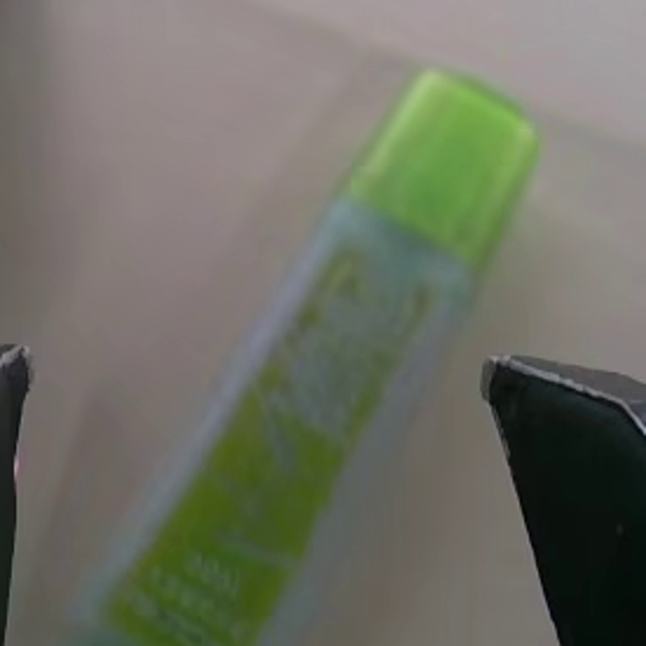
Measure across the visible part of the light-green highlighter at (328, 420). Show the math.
True size ≈ 2.4 cm
Edge pixels: (232, 362), (388, 456)
Size in pixels = √((388 - 232)² + (456 - 362)²) = 182 px
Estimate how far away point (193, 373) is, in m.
0.131
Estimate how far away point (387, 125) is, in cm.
14.6
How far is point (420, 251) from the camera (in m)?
0.132
